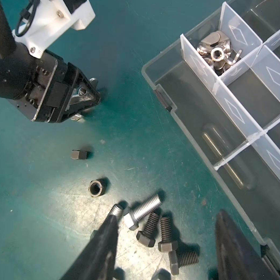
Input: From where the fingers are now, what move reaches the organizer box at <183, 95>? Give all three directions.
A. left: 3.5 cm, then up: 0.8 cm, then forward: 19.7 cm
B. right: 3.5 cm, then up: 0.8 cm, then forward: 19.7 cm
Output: B.
